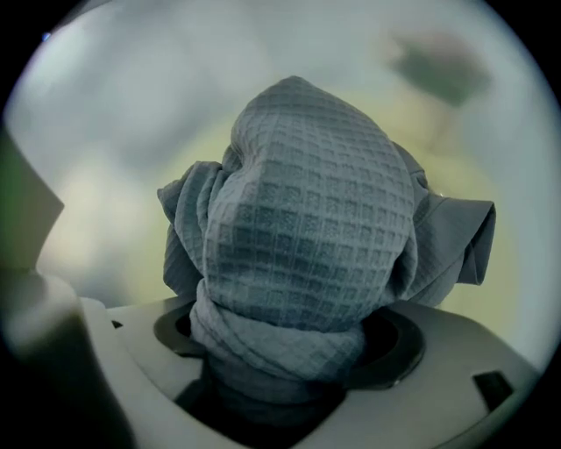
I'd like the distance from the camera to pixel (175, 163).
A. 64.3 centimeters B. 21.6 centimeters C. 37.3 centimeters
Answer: C. 37.3 centimeters
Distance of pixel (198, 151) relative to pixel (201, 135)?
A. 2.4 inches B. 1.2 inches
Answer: A. 2.4 inches
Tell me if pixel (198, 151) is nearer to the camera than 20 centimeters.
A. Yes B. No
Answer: B. No
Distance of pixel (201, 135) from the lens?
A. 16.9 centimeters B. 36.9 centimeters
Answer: B. 36.9 centimeters
